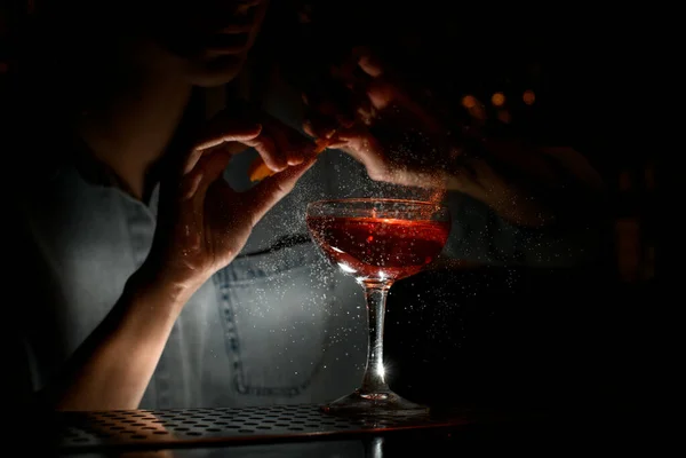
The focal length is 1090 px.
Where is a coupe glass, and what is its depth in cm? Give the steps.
Location: (375, 269)
Edges: (373, 411), (380, 200)
Size in the image = √((380 - 373)² + (411 - 200)²) = 211 px
True size ≈ 14.4 cm
Distance = focal length · true size / size in the image = 1090 · 14.4 / 211 = 74.4 cm
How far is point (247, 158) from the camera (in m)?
0.944
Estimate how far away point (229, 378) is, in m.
0.956
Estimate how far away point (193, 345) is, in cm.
94.0
